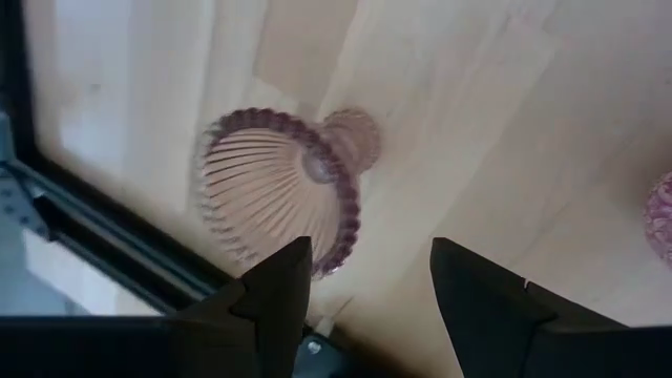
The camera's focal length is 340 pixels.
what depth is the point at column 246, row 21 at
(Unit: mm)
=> Around 194 mm.
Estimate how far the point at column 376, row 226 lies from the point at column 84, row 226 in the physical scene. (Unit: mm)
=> Around 268 mm.
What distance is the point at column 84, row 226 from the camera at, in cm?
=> Around 30.3 cm.
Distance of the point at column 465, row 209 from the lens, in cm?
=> Around 19.3 cm.
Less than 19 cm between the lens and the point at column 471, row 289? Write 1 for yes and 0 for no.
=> 1
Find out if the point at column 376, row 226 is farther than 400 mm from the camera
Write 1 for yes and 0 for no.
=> 0
